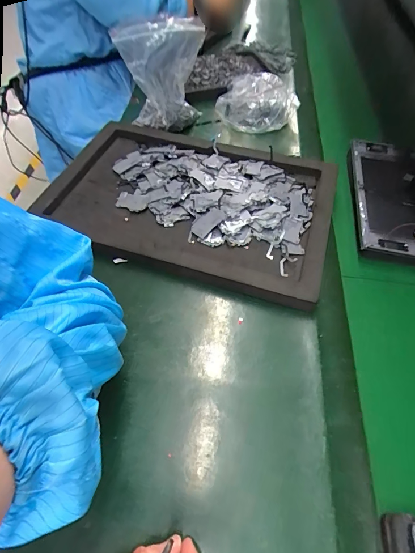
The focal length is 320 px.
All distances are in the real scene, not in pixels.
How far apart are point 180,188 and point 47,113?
2.043ft

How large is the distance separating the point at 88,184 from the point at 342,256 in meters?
0.404

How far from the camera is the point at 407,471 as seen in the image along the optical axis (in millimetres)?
349

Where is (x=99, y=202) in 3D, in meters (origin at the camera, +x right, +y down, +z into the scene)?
(-0.166, -0.114, 0.500)

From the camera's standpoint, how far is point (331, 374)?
0.357 metres

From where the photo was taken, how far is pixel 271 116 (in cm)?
59.5

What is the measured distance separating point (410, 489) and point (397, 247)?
292 millimetres

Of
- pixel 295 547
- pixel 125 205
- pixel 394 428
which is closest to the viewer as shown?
pixel 295 547

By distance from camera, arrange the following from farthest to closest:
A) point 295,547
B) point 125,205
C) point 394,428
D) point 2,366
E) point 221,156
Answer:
point 221,156 → point 125,205 → point 394,428 → point 295,547 → point 2,366

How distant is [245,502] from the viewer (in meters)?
0.287

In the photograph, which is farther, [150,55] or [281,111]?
[281,111]

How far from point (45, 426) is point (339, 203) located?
1.517 feet

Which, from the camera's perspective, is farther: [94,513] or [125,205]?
[125,205]

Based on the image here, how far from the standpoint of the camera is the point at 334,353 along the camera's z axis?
373 millimetres

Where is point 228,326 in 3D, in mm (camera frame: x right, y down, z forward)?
(26, 60, 390)

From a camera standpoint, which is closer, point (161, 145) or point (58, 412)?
point (58, 412)

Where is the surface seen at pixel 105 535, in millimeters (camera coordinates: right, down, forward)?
(-86, 219, 273)

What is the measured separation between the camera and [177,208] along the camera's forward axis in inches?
18.79

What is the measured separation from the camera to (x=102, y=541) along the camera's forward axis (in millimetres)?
271

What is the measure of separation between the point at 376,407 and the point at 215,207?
32.3cm

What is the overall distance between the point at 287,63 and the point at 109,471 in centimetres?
85.7

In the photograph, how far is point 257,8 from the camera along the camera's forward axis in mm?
1074

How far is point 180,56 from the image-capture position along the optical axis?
0.520m
